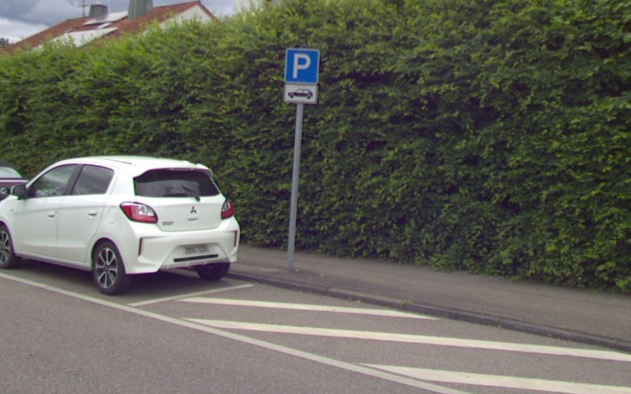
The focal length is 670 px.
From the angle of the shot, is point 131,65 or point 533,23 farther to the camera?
point 131,65

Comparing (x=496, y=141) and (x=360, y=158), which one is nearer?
(x=496, y=141)

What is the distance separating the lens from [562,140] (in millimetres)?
7874

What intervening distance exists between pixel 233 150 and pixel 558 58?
5207 millimetres

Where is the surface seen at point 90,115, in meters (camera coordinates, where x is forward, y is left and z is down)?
(13.44, 4.56, -1.61)

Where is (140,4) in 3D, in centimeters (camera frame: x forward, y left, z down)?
(3603, 964, -1029)

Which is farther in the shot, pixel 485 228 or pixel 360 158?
pixel 360 158

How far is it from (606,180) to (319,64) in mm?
3567

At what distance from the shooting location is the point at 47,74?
15.6 meters

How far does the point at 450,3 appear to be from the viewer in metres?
9.11

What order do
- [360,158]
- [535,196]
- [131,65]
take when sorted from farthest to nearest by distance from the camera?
[131,65] > [360,158] > [535,196]

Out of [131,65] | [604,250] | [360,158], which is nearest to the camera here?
[604,250]

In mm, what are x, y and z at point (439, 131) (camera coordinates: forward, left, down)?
(8973, -1657, -854)

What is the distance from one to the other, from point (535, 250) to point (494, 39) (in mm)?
2752

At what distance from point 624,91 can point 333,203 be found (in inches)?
162

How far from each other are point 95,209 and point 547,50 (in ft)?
18.5

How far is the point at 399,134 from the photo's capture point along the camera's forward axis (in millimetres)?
9195

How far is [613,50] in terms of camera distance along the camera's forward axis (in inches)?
304

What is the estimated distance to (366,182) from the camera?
9541 millimetres

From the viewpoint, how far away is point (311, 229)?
10.5 m

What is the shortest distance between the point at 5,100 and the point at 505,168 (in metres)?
13.4

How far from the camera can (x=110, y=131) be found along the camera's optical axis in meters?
13.3

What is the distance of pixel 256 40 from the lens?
10.8 metres
